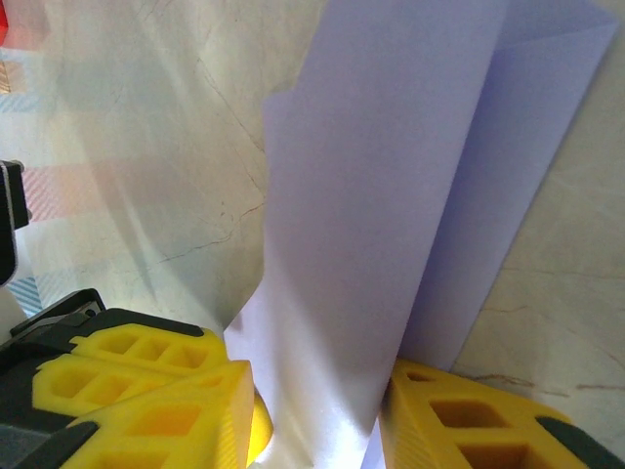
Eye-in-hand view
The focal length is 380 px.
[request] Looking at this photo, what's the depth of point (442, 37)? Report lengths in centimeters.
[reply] 6.7 cm
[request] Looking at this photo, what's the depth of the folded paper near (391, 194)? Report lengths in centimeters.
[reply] 7.9 cm
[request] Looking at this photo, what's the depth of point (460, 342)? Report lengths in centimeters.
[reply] 7.8 cm
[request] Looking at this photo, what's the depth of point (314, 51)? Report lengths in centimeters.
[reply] 8.6 cm
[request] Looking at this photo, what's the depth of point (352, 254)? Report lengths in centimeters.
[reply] 8.7 cm
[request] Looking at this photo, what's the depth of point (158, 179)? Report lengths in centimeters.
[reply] 16.8 cm
